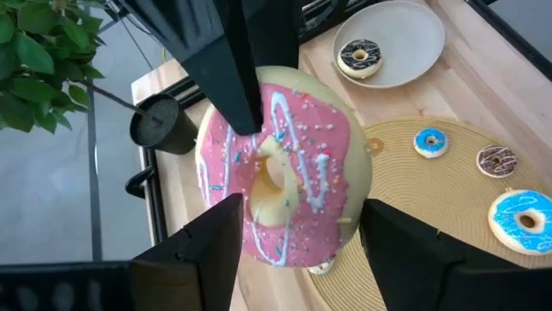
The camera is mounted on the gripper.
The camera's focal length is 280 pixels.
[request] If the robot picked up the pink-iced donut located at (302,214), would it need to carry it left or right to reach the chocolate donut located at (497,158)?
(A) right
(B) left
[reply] A
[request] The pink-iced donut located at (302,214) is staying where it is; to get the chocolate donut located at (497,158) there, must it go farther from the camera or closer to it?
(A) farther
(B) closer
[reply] B
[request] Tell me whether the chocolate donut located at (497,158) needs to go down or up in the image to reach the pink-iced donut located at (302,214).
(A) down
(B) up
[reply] A
